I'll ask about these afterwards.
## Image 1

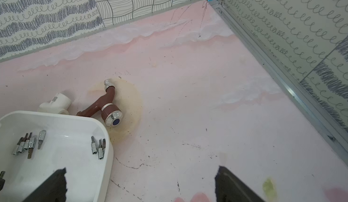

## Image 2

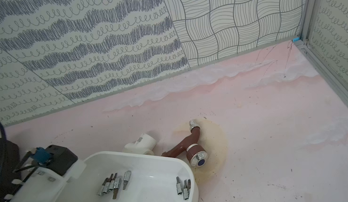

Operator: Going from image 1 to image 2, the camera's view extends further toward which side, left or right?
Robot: left
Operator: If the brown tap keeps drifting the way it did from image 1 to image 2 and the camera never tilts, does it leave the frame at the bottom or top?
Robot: bottom
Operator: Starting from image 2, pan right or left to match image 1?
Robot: right
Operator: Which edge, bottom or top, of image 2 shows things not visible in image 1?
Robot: top
